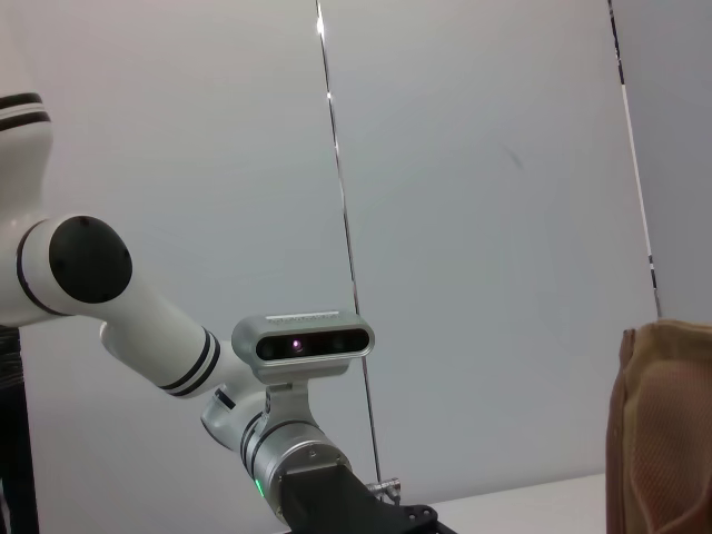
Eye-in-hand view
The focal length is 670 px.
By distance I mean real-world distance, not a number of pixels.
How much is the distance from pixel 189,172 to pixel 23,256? Approx. 424 mm.
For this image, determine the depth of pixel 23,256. Approx. 444 mm.
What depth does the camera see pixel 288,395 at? Approx. 506 mm.
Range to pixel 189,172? Approx. 853 mm.
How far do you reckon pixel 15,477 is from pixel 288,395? Approx. 489 mm.
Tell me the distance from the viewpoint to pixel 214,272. Approx. 848 mm.
